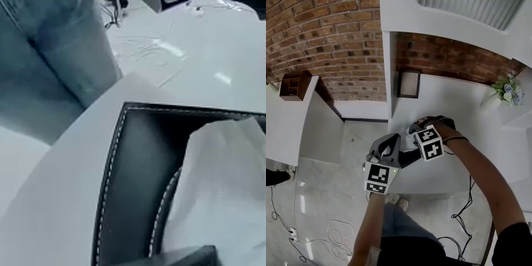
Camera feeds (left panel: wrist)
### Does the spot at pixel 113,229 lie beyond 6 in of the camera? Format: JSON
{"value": false}

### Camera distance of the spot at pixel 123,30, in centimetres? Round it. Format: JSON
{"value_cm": 142}

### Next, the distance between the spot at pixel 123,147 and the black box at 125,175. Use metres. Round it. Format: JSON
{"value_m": 0.02}

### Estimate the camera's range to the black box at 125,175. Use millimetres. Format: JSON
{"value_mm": 128}

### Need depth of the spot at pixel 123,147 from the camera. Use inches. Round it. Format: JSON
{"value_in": 5}

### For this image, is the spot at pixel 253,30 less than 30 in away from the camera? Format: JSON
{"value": false}

